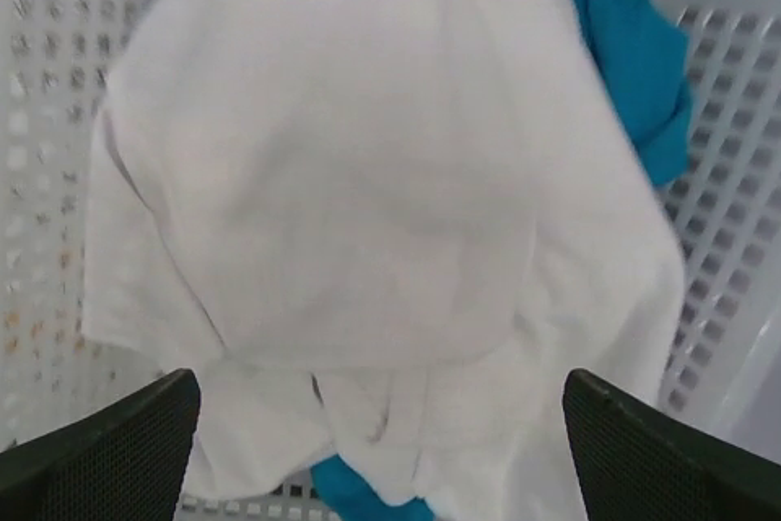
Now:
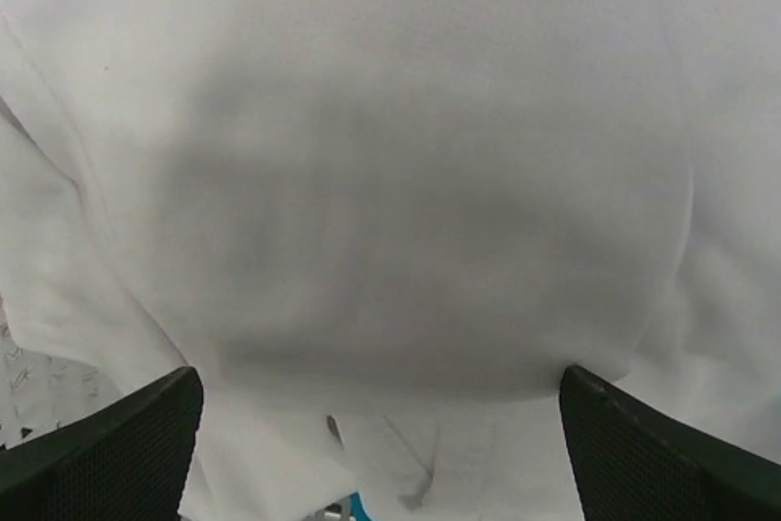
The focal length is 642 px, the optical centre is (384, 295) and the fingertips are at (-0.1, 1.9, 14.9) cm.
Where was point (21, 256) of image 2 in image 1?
[108, 265]
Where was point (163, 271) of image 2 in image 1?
[222, 277]
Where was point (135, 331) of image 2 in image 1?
[185, 320]
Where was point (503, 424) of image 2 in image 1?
[433, 377]
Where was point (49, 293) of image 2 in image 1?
[121, 293]
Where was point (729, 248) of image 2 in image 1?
[560, 251]
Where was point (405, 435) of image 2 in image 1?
[368, 389]
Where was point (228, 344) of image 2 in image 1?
[260, 327]
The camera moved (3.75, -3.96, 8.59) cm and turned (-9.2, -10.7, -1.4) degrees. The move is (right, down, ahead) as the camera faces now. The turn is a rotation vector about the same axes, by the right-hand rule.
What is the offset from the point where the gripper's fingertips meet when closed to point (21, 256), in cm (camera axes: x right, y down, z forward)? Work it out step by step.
In image 1: (108, 265)
Lens distortion: small
Corrected for the turn = (108, 265) rotated by (9.2, 10.7, 1.4) degrees = (239, 160)
Shift in x = 239 - 21 = 218 px
Pixels from centre = 239 - 384 = -145 px
Depth = (focal length * move right - pixels from centre * move ahead) / shift = (642 * 3.75 - (-145) * 8.59) / 218 = (2407.5 - (-1245.55)) / 218 = 3653.05 / 218 = 16.8 cm
Right of the camera = (x - centre x) * depth / focal length = (21 - 384) * 16.8 / 642 = -9.5 cm
Down from the camera = (y - centre y) * depth / focal length = (256 - 295) * 16.8 / 642 = -1.0 cm
Offset = (right, down, depth) - fingertips = (-9.5, -1.0, 16.8) - (-0.1, 1.9, 14.9) = (-9.4, -2.9, 1.9) cm
Between the fingers? no
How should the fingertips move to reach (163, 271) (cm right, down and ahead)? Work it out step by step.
In image 1: (222, 277)
Lens distortion: small
Corrected for the turn = (222, 277) rotated by (9.2, 10.7, 1.4) degrees = (345, 172)
Shift in x = 345 - 163 = 182 px
Pixels from centre = 345 - 384 = -39 px
Depth = (focal length * move right - pixels from centre * move ahead) / shift = (642 * 3.75 - (-39) * 8.59) / 182 = (2407.5 - (-335.01)) / 182 = 2742.51 / 182 = 15.1 cm
Right of the camera = (x - centre x) * depth / focal length = (163 - 384) * 15.1 / 642 = -5.2 cm
Down from the camera = (y - centre y) * depth / focal length = (271 - 295) * 15.1 / 642 = -0.6 cm
Offset = (right, down, depth) - fingertips = (-5.2, -0.6, 15.1) - (-0.1, 1.9, 14.9) = (-5.1, -2.5, 0.2) cm
Between the fingers? no
